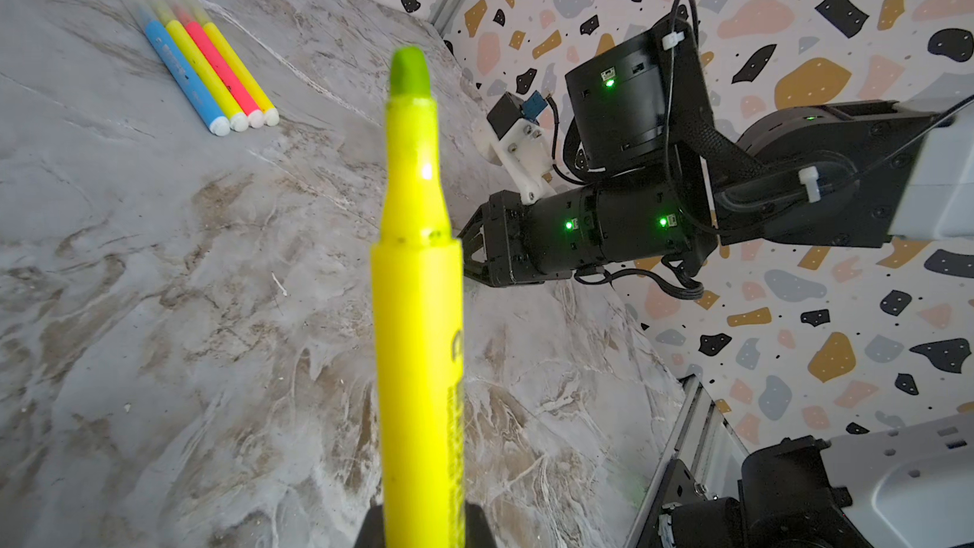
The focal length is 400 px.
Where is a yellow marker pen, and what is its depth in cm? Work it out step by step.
Position in the image: (416, 254)
Opposite edges: (375, 345), (461, 344)
Apparent size = sqrt((461 - 375)**2 + (345 - 344)**2) = 86 px
Physical size ~ 1.4 cm
Depth = focal length * physical size / apparent size = 400 * 1.4 / 86 = 6.5 cm
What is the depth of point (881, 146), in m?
0.18
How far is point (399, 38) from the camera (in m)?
0.59
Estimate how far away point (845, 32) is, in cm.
45.4
